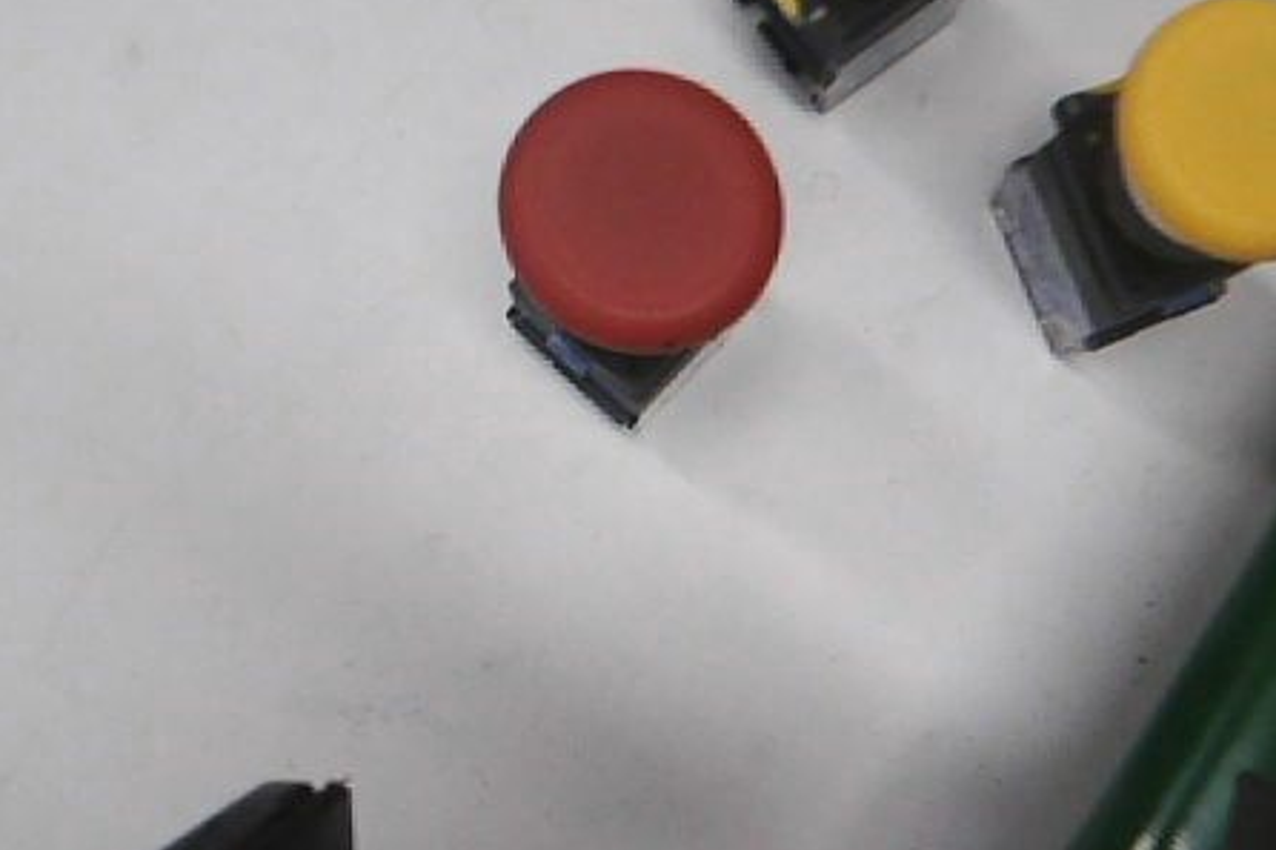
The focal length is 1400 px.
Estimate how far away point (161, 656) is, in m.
0.249
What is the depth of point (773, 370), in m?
0.265
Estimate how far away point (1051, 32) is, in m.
0.275
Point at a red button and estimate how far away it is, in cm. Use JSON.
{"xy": [639, 184], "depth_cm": 18.7}
